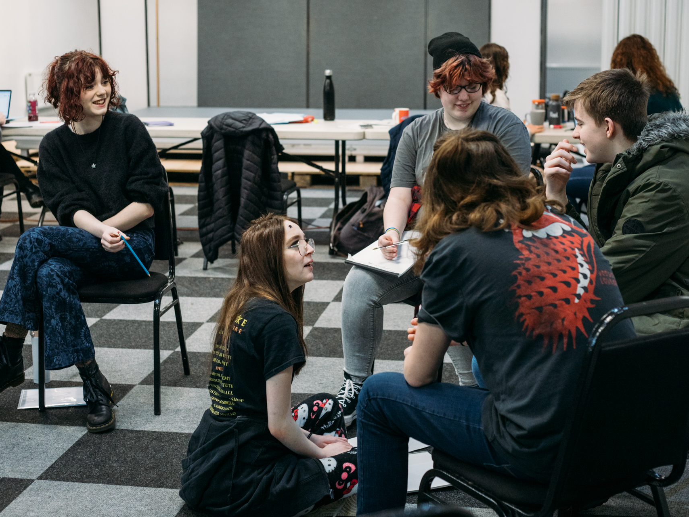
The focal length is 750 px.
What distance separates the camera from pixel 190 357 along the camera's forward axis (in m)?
2.77

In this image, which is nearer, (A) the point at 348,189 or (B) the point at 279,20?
(A) the point at 348,189

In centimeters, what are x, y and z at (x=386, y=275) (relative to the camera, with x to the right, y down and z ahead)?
(12, 5, 212)

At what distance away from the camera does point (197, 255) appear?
4333 mm

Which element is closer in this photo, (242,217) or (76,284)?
(76,284)

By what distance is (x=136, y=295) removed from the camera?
220cm

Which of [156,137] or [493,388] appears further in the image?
[156,137]

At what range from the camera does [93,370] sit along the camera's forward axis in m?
2.23

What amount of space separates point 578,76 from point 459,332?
7.20m

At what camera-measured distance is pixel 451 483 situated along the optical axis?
1.33 m

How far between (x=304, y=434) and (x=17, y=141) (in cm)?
586

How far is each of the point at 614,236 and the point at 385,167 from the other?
176cm

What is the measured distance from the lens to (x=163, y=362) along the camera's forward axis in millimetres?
2734

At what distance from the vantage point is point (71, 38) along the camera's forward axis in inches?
294

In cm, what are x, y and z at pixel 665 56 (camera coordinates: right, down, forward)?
(229, -143, 540)

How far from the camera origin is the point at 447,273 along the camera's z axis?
4.06 ft

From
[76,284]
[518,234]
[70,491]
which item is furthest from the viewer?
[76,284]

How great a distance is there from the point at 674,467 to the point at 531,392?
30cm

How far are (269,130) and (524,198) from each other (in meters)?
2.54

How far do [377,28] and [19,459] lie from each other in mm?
6531

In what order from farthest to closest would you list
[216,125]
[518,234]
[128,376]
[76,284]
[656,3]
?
1. [656,3]
2. [216,125]
3. [128,376]
4. [76,284]
5. [518,234]

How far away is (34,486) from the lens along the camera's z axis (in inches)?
74.4

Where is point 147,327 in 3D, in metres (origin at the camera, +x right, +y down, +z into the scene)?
(-0.81, 0.29, 3.11)
